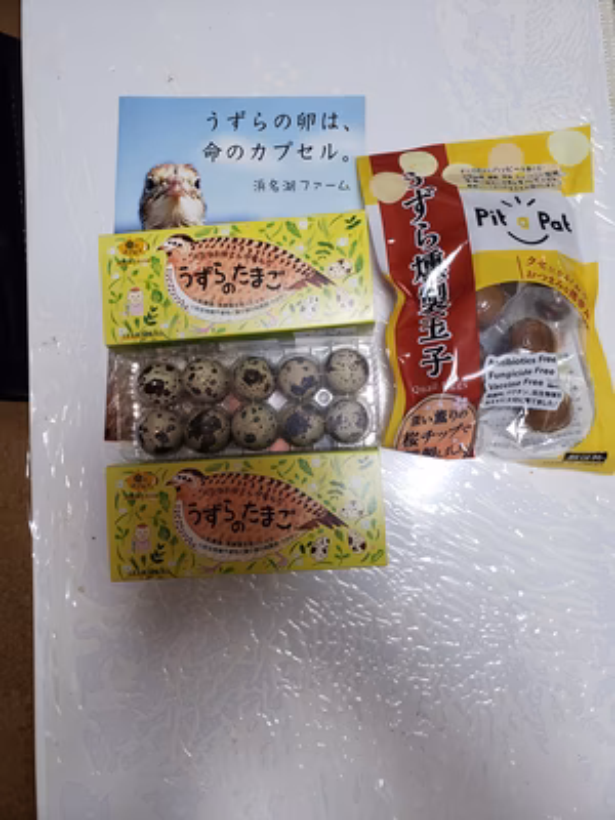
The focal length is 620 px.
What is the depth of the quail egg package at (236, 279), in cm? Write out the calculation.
Edges: (101, 294), (372, 269)
Actual span ≈ 15.5 cm
Apparent span = √((372 - 101)² + (294 - 269)²) = 272 px
Distance from the camera = focal length · actual span / apparent span = 620 · 15.5 / 272 = 35.3 cm
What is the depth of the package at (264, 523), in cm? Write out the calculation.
Edges: (107, 523), (384, 508)
Actual span ≈ 15.4 cm
Apparent span = √((384 - 107)² + (523 - 508)²) = 277 px
Distance from the camera = focal length · actual span / apparent span = 620 · 15.4 / 277 = 34.5 cm
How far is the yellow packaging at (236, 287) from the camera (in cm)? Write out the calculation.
Edges: (101, 292), (371, 266)
Actual span ≈ 15.4 cm
Apparent span = √((371 - 101)² + (292 - 266)²) = 271 px
Distance from the camera = focal length · actual span / apparent span = 620 · 15.4 / 271 = 35.2 cm
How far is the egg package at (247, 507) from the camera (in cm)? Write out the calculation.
Edges: (107, 523), (384, 505)
Actual span ≈ 15.5 cm
Apparent span = √((384 - 107)² + (523 - 505)²) = 278 px
Distance from the camera = focal length · actual span / apparent span = 620 · 15.5 / 278 = 34.6 cm
